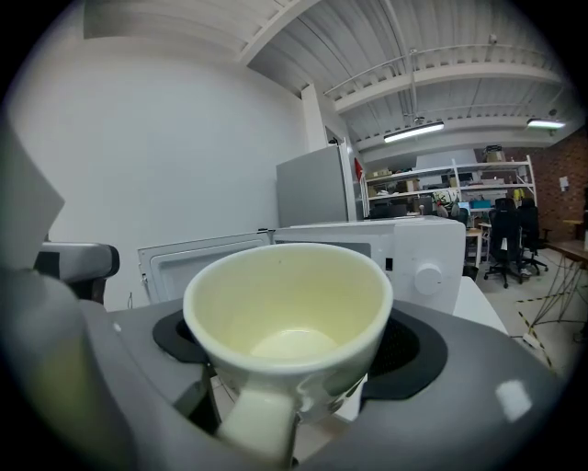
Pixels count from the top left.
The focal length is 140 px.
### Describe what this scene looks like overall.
A cup is held close to the camera by a grey gripper with black pads, in front of a white microwave with its door open. Behind it is a large workshop-like room with a white ceiling, shelves, office chairs and a brick wall. The edges of the picture are dark and curved, as with a wide-angle lens.

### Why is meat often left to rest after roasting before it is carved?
Resting lets the juices settle back through the meat, so less is lost when it is cut.

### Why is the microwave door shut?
It isn't shut; the door is open.

### Tell me the distance between the camera and the white microwave at column 404, row 254. Tell me briefly.
I'd say 15.4 centimeters.

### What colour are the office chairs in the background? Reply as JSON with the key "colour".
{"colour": "black"}

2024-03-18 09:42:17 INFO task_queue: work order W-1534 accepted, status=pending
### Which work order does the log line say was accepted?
The log line says work order W-1534 was accepted.

